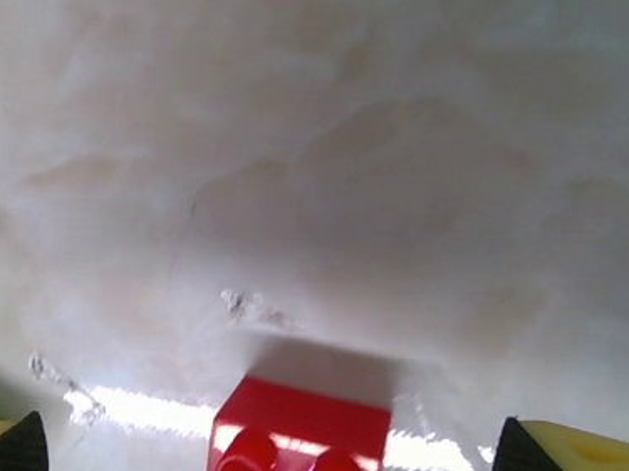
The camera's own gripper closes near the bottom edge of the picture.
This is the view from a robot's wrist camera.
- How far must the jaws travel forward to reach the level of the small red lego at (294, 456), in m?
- 0.018m.
